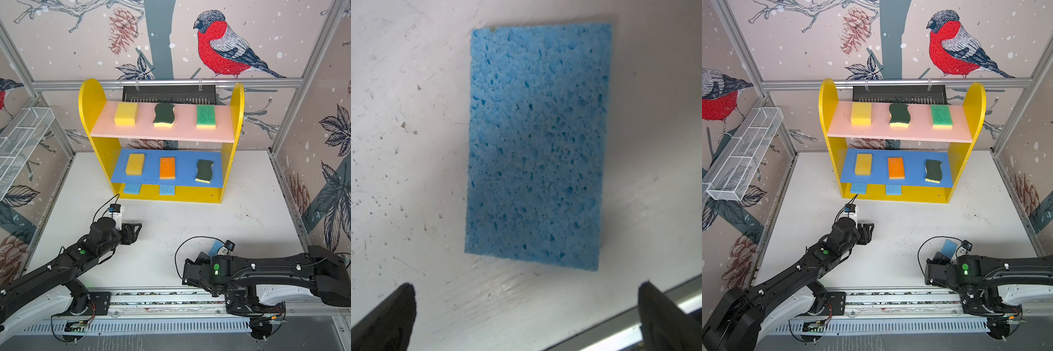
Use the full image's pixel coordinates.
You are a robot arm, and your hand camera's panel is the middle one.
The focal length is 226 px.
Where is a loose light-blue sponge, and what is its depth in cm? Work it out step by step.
Location: (537, 146)
Edge pixels: (469, 139), (605, 147)
Size in pixels = √((605 − 469)² + (147 − 139)²) = 136 px
Real size ≈ 7.3 cm
Distance from the camera = focal length × real size / size in pixels = 226 × 7.3 / 136 = 12.1 cm
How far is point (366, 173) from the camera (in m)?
0.157
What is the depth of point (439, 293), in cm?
15.0
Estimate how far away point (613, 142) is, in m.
0.125
